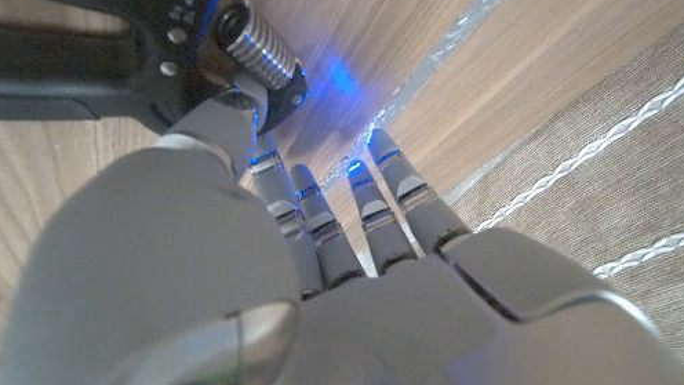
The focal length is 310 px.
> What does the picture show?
A grey robotic hand reaches over a wood-grain surface beside a black object with a metal coil, with striped brown fabric to the right.
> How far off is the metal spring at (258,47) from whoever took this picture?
9.8 cm.
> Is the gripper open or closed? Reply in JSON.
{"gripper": "open"}
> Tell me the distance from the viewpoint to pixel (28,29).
7.9 cm.
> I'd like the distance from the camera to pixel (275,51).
10.5 cm.
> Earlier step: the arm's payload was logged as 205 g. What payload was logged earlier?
The logged payload was 205 g.
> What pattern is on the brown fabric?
It has pale, braided-looking stripes running across it.
